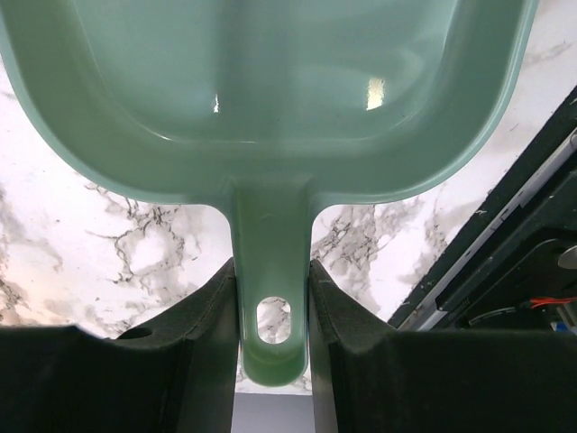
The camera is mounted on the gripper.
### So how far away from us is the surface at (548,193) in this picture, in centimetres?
19.9

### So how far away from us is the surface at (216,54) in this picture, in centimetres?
12.4

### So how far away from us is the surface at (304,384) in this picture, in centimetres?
43.1

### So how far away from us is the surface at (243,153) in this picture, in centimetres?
12.9

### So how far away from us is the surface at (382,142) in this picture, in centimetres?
13.1

